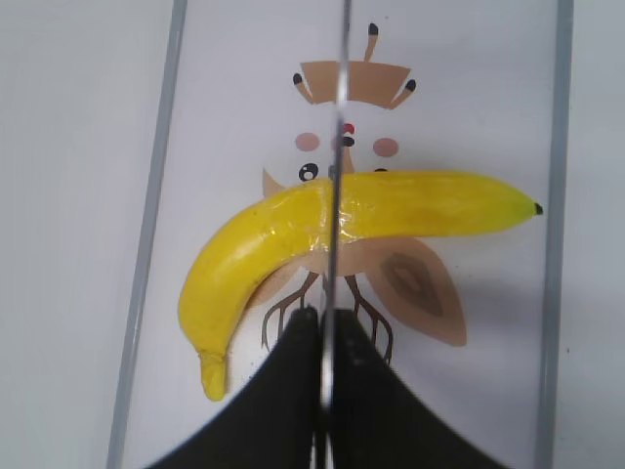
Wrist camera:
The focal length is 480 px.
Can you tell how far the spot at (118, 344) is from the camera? 10.4 inches.
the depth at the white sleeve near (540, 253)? Not in frame.
